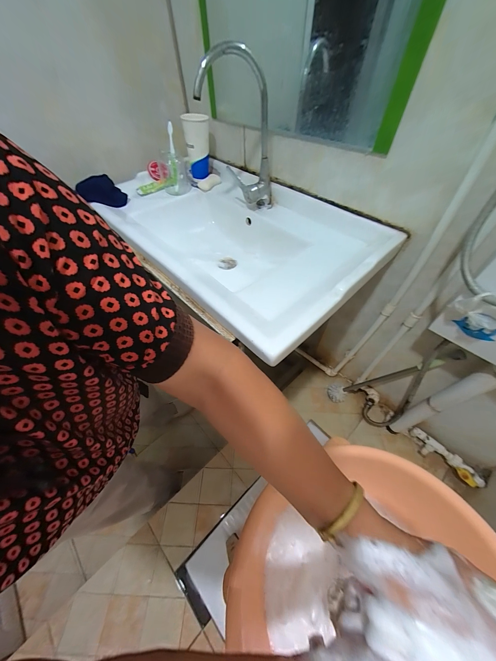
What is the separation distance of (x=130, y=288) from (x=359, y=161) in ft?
1.976

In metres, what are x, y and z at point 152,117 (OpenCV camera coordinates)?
(-0.300, -0.671, 0.710)

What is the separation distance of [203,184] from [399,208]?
594 millimetres

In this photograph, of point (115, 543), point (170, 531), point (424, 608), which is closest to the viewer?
point (424, 608)

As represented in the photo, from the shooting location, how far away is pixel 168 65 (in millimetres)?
666

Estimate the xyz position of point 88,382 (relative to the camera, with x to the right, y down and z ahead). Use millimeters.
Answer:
(-136, 45, 193)

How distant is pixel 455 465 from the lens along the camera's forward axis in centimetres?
76.6

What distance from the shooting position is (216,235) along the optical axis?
0.783 meters

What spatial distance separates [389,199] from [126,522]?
1440 mm

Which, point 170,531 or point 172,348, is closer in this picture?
point 172,348

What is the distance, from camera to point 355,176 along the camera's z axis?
540 mm

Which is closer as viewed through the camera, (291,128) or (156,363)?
(156,363)

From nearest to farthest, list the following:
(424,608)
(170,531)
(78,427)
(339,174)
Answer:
(424,608) → (78,427) → (339,174) → (170,531)

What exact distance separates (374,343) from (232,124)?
2.688 ft

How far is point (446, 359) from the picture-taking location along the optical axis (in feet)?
2.032

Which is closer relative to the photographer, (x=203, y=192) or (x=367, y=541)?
(x=367, y=541)

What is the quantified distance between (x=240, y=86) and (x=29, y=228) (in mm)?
624

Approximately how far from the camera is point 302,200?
25.38 inches

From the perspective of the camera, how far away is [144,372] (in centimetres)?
19.1

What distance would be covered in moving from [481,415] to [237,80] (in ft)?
3.510

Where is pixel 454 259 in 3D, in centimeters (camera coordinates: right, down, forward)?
(45.2, -15.6, 49.5)

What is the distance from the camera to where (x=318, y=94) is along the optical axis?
1.579 ft

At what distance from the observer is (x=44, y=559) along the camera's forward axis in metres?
0.872
